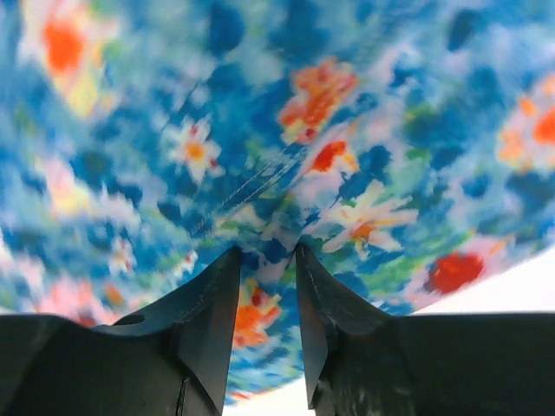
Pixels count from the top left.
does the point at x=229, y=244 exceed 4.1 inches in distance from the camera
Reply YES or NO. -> YES
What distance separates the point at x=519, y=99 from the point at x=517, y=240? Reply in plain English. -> The point at x=519, y=99 and the point at x=517, y=240 are 6.0 centimetres apart.
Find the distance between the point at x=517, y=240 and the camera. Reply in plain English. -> The depth of the point at x=517, y=240 is 13.8 centimetres.
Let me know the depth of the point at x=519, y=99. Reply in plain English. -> The distance between the lens and the point at x=519, y=99 is 10.8 centimetres.
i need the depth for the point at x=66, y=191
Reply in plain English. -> Measured from the camera, the point at x=66, y=191 is 13.4 centimetres away.
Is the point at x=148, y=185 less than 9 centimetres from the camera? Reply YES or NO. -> NO
